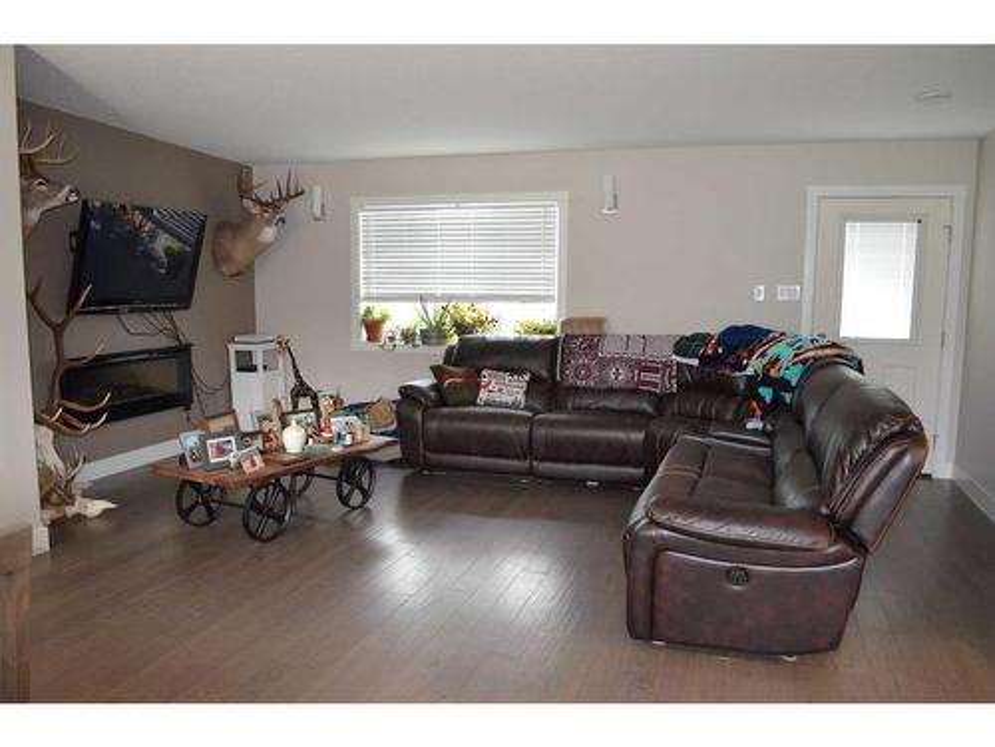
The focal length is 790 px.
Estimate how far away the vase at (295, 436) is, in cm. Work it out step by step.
Edge pixels: (293, 421), (293, 454)
Actual size: about 17.9 cm
Apparent size = 454 - 421 = 33 px
Distance from the camera = focal length * actual size / apparent size = 790 * 17.9 / 33 = 428.5 cm
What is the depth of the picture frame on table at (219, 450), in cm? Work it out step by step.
Edge pixels: (220, 434), (220, 467)
Actual size: about 17.3 cm
Apparent size = 467 - 434 = 33 px
Distance from the camera = focal length * actual size / apparent size = 790 * 17.3 / 33 = 414.2 cm
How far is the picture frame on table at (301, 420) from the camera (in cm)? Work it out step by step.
Edge pixels: (282, 422), (318, 421)
Actual size: about 20.2 cm
Apparent size = sqrt((318 - 282)^2 + (422 - 421)^2) = 36 px
Distance from the camera = focal length * actual size / apparent size = 790 * 20.2 / 36 = 443.3 cm
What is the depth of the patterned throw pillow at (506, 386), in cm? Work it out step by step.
Edge pixels: (478, 387), (527, 392)
Actual size: about 35.0 cm
Apparent size = sqrt((527 - 478)^2 + (392 - 387)^2) = 49 px
Distance from the camera = focal length * actual size / apparent size = 790 * 35.0 / 49 = 564.3 cm
